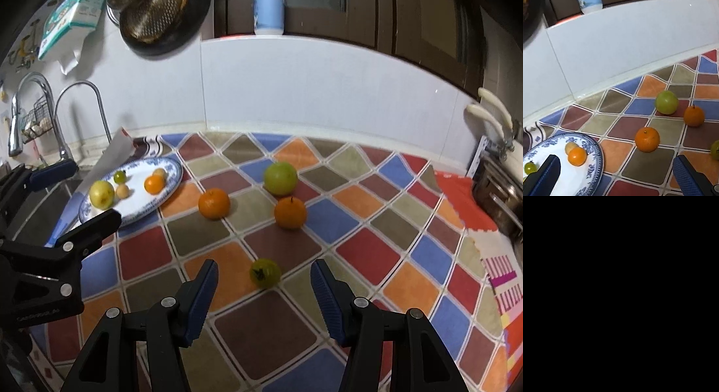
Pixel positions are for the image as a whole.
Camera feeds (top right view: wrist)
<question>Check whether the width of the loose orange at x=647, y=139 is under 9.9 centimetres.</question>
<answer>Yes.</answer>
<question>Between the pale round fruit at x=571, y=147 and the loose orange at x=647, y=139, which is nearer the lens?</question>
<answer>The loose orange.</answer>
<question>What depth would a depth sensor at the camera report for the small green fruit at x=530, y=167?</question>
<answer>About 26.6 centimetres.</answer>
